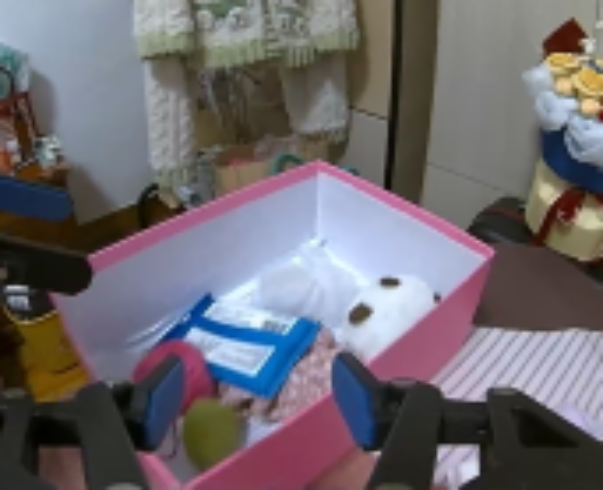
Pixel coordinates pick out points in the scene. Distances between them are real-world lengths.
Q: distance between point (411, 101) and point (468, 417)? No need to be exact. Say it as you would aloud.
one hundred twenty-five centimetres

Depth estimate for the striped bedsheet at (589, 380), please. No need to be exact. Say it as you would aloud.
thirty-six centimetres

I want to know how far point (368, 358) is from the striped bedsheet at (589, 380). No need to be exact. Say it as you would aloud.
twenty-three centimetres

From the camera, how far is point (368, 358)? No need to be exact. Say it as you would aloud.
thirty-five centimetres

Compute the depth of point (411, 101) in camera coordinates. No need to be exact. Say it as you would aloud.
one hundred twenty-three centimetres

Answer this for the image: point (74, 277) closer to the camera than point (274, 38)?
yes

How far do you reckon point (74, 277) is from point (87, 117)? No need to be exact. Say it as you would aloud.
one hundred forty-nine centimetres

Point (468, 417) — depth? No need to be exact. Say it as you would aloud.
nine centimetres

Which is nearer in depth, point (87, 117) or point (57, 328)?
point (57, 328)

